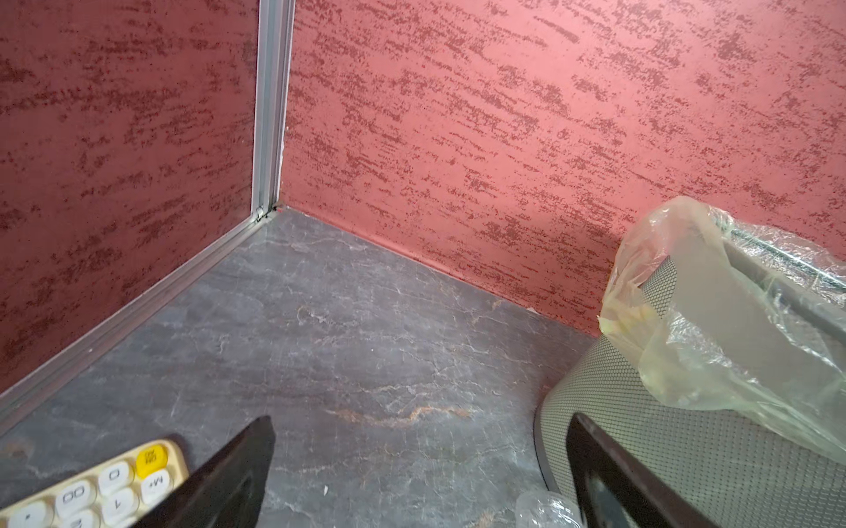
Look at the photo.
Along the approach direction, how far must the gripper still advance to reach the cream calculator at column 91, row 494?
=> 0.051 m
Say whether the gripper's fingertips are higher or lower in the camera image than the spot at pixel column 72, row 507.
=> higher
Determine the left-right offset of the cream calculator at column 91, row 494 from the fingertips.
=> left 0.215 m
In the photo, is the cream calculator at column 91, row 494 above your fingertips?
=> no
